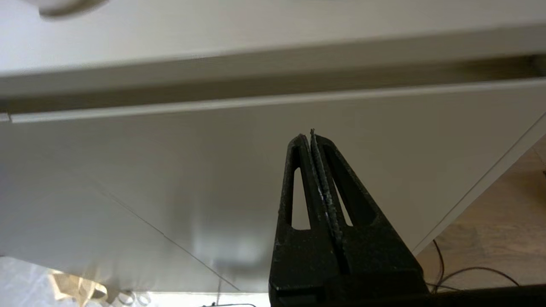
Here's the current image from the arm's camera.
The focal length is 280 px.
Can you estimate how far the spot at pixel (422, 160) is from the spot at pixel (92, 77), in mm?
Close to 376 millimetres.

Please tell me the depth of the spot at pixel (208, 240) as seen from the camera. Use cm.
Roughly 60.3 centimetres from the viewpoint.

